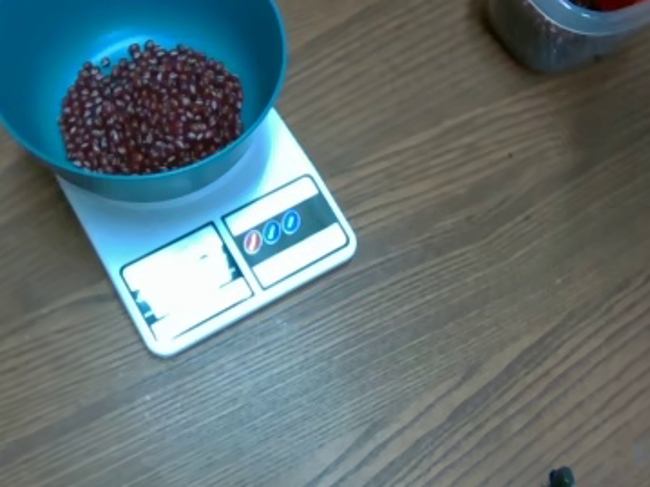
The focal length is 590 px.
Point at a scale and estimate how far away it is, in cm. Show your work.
Pixel: (207, 254)
Opposite edges: (108, 271), (311, 164)
Span in pixels = sqrt((311 - 108)**2 + (271 - 164)**2) = 229 px
True span ~ 15.1 cm
Distance from the camera = focal length * true span / span in pixels = 590 * 15.1 / 229 = 38.9 cm
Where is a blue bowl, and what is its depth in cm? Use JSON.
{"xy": [66, 20], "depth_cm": 36.7}
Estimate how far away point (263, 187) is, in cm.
38.8
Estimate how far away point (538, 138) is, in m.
0.44
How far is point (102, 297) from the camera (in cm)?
38.2
